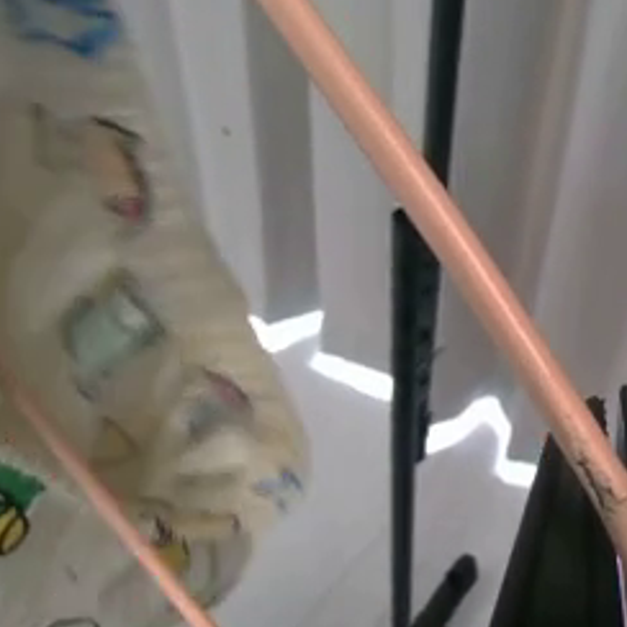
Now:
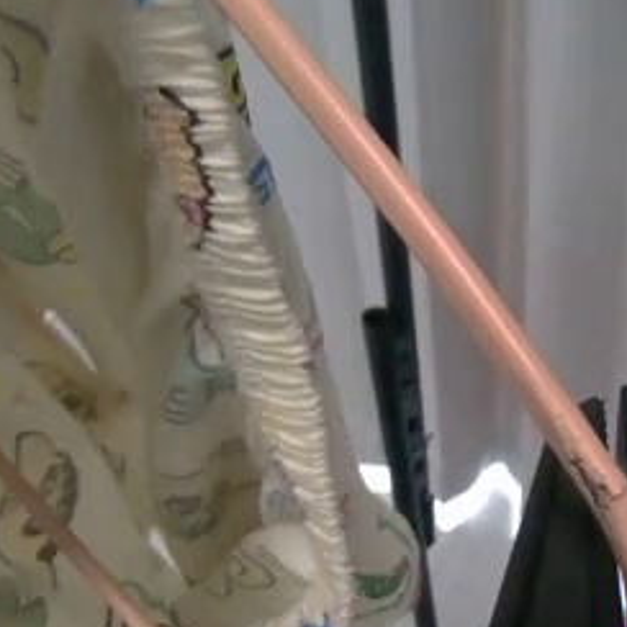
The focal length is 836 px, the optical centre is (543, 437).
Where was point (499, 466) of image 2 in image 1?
[492, 400]
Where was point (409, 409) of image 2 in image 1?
[423, 321]
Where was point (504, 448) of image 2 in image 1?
[499, 384]
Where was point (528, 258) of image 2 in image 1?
[560, 193]
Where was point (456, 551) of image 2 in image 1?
[441, 473]
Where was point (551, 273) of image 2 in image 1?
[581, 213]
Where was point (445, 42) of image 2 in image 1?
out of view
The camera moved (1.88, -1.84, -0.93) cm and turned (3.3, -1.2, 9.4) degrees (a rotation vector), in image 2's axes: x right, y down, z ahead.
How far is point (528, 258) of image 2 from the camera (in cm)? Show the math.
In image 1: (560, 193)
Lens distortion: small
Without the rotation = (560, 193) rotated by (-3.3, 1.2, -9.4) degrees = (541, 243)
Shift in y = 243 - 258 = -15 px
Pixels from centre = 243 - 437 = -194 px
Depth = (focal length * move down - pixels from centre * move ahead) / shift = (836 * (-1.84) - (-194) * (-0.93)) / (-15) = (-1538.24 - 180.42) / (-15) = -1718.66 / (-15) = 114.6 cm
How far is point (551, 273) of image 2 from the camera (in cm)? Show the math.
In image 1: (581, 213)
Lens distortion: small
Without the rotation = (581, 213) rotated by (-3.3, 1.2, -9.4) degrees = (565, 259)
Shift in x = 565 - 551 = 14 px
Pixels from centre = 565 - 543 = 22 px
Depth = (focal length * move right - pixels from centre * move ahead) / shift = (836 * 1.88 - 22 * (-0.93)) / 14 = (1571.68 - (-20.46)) / 14 = 1592.14 / 14 = 113.7 cm
